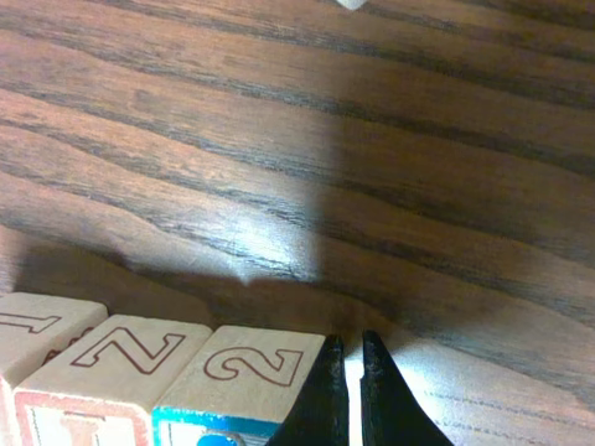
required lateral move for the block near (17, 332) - Left
